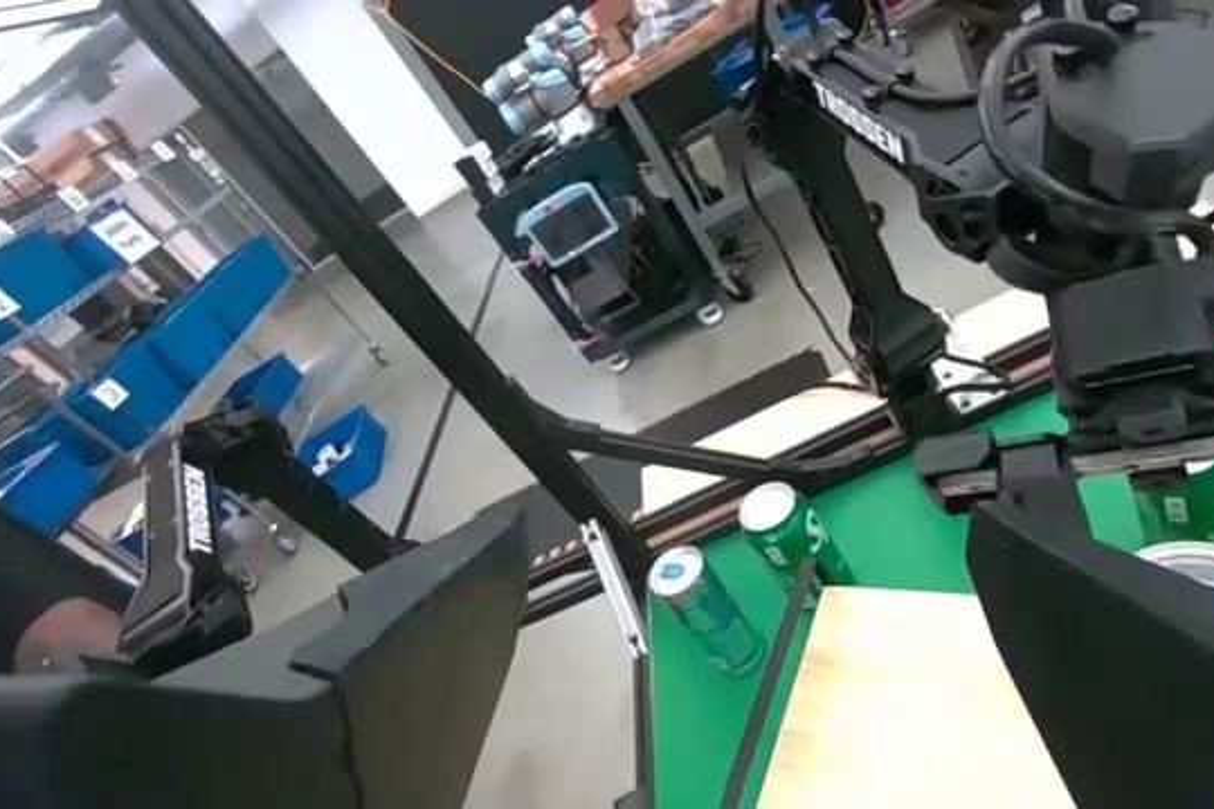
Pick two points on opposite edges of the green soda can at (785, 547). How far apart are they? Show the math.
Actual span ≈ 5.9 cm
Opposite edges: (766, 561), (822, 523)
Span in the image = √((822 - 766)² + (561 - 523)²) = 68 px
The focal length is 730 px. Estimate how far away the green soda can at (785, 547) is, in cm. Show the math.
Distance = focal length × actual span / span in the image = 730 × 5.9 / 68 = 63.3 cm
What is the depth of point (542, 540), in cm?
244.4
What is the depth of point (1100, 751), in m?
0.078
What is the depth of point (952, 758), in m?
0.398
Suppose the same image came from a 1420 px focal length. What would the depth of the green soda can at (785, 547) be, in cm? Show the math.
Distance = focal length × actual span / span in the image = 1420 × 5.9 / 68 = 123.2 cm
